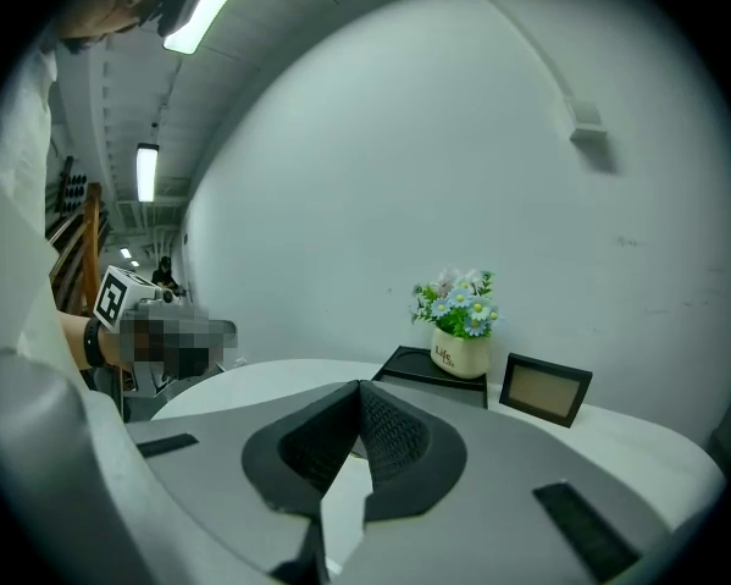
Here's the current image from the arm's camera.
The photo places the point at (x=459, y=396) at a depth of 27.3cm.
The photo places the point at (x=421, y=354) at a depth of 40.8cm.
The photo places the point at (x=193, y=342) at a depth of 16.1cm.
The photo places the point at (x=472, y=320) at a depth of 25.0cm.
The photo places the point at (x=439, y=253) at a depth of 41.2cm.
